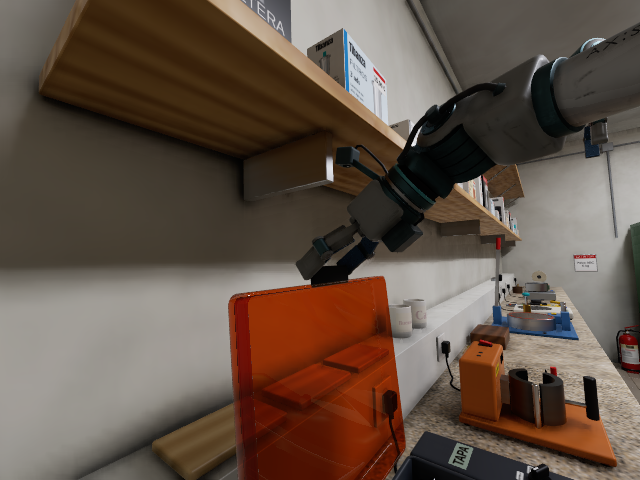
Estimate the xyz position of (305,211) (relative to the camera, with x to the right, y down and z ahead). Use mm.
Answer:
(-36, -71, 713)

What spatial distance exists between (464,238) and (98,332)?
2.315m

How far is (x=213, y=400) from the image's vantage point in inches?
19.15

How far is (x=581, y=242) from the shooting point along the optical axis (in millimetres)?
3684

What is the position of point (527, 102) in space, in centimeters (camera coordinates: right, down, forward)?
(15.0, -10.0, 20.9)

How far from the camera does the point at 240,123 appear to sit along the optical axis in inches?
16.41

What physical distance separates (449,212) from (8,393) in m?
1.377

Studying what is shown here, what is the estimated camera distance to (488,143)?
24.8 centimetres

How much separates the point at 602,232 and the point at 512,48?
9.526ft

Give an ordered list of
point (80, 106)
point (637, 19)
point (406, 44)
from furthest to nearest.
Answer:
point (637, 19), point (406, 44), point (80, 106)

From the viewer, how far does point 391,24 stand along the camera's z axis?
127.5 cm

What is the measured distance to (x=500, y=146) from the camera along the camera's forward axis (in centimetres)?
24.3

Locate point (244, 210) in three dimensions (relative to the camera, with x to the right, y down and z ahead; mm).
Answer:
(-148, -58, 565)

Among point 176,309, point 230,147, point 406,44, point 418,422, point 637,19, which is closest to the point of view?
point 176,309

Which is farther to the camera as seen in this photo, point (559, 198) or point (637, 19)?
point (559, 198)

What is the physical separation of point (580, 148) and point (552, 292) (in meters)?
2.368

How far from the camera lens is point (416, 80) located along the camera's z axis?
1.511 metres

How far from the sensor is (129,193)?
40.7cm

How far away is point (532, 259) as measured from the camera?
156.81 inches

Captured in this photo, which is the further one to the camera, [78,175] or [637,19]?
[637,19]

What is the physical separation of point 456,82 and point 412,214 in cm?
264.1

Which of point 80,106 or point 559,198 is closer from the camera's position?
point 80,106

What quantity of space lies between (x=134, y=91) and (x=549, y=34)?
2679mm
